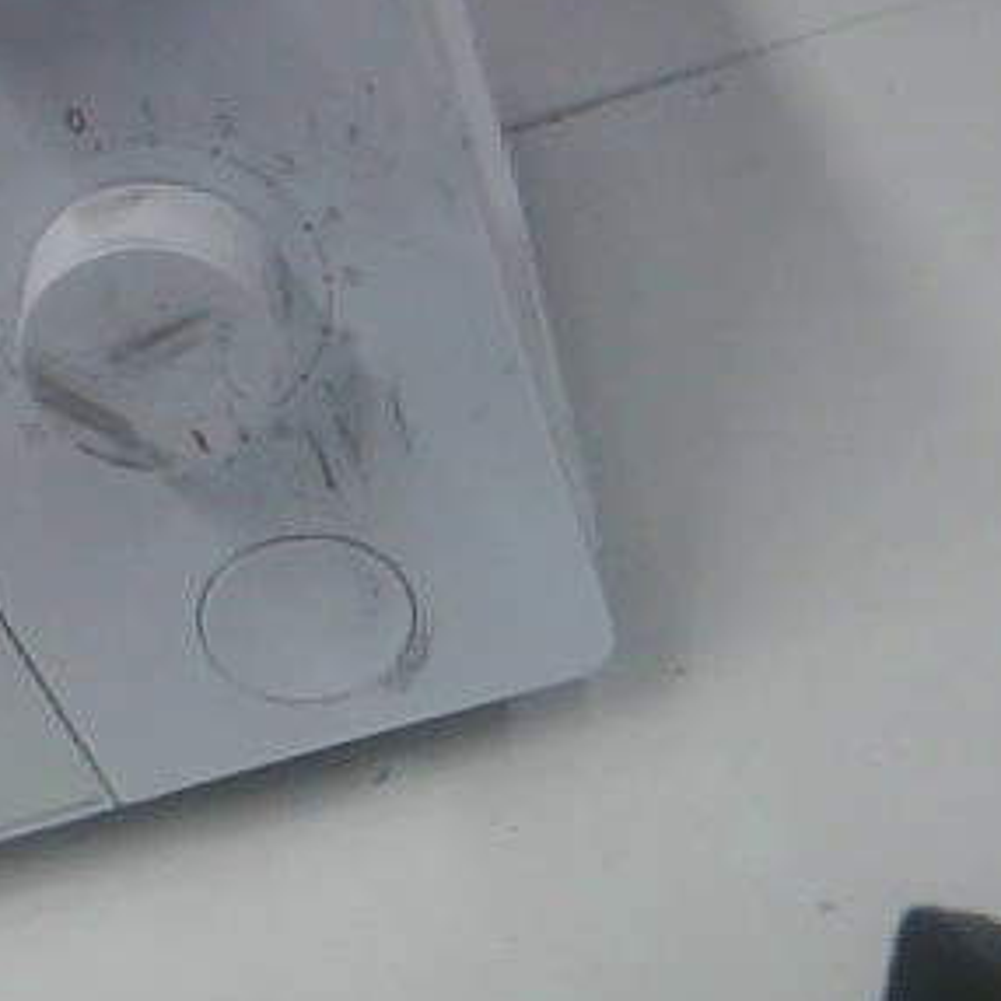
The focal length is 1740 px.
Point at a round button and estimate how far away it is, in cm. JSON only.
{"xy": [313, 614], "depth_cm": 28.4}
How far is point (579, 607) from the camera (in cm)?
28.8
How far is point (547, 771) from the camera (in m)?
0.307
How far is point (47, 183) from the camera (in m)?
0.236
